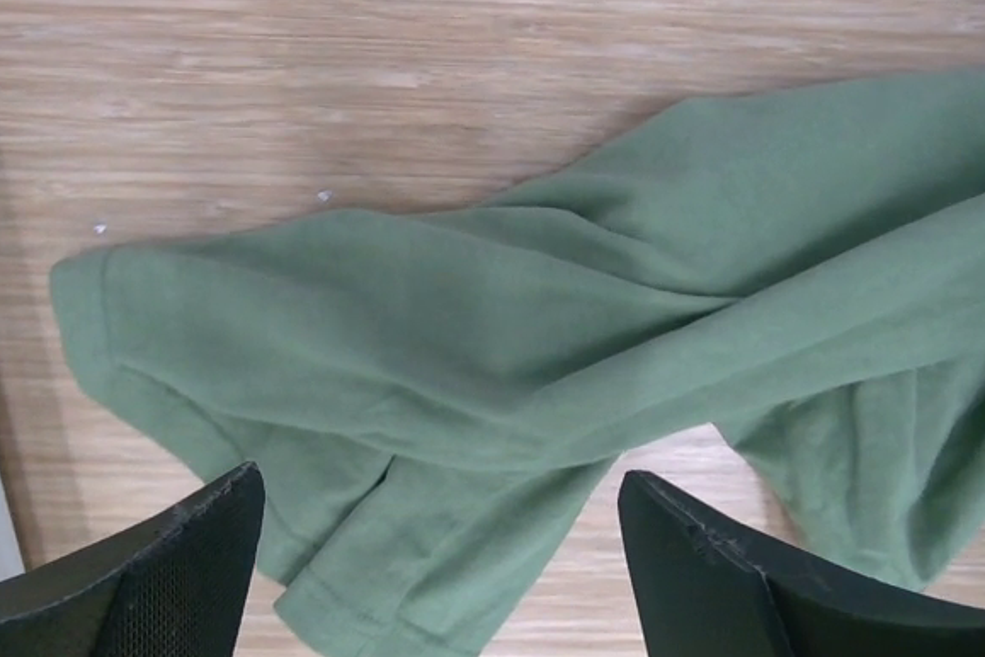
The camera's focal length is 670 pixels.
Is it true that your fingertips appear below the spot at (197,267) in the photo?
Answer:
Yes
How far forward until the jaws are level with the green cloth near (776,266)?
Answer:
82mm
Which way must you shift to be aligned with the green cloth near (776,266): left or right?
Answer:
Right
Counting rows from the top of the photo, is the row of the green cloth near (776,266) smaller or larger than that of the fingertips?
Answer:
Smaller
